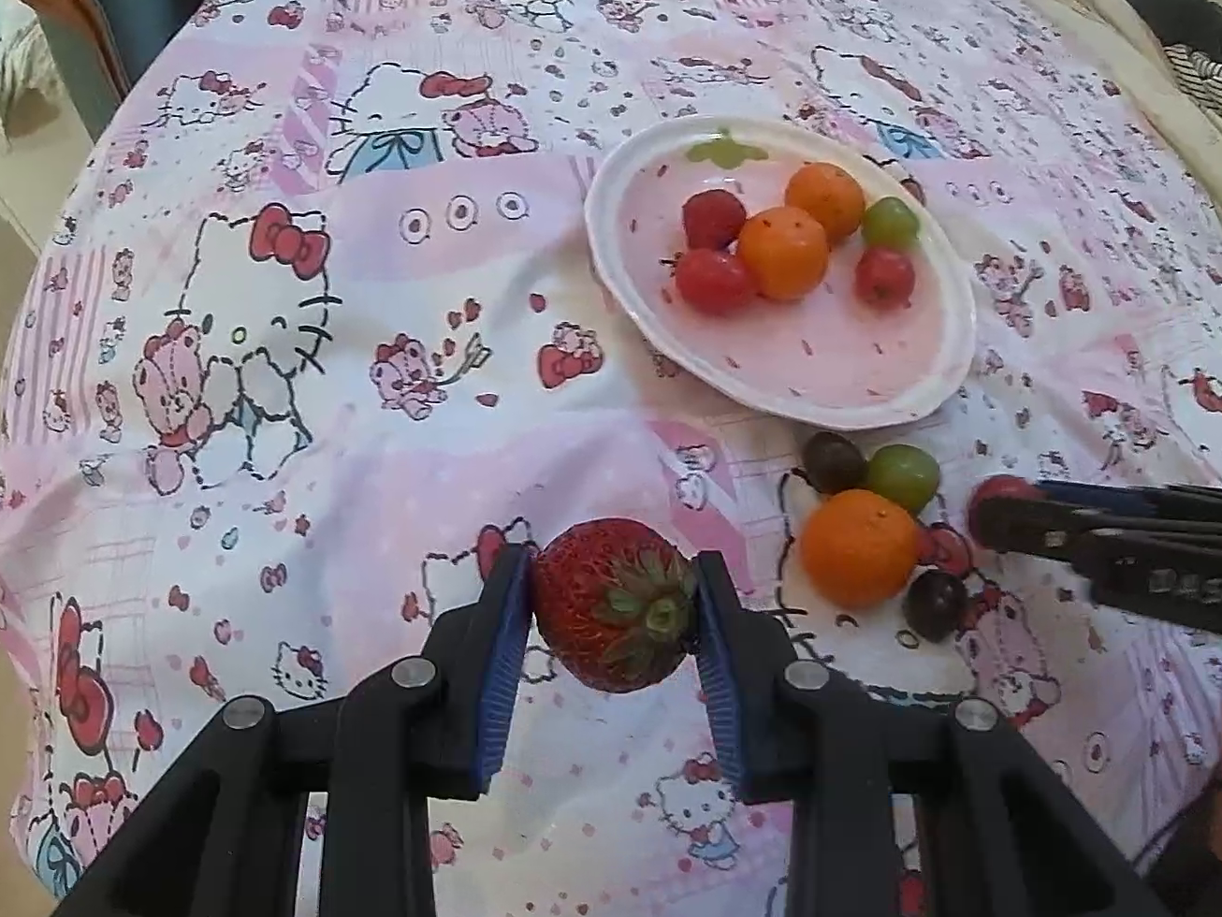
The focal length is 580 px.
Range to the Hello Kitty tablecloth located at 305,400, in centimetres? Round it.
21 centimetres
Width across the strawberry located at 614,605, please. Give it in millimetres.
30 millimetres
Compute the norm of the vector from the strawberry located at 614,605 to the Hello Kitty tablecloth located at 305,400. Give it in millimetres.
173 millimetres
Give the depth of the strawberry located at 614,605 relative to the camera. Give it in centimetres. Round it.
10 centimetres
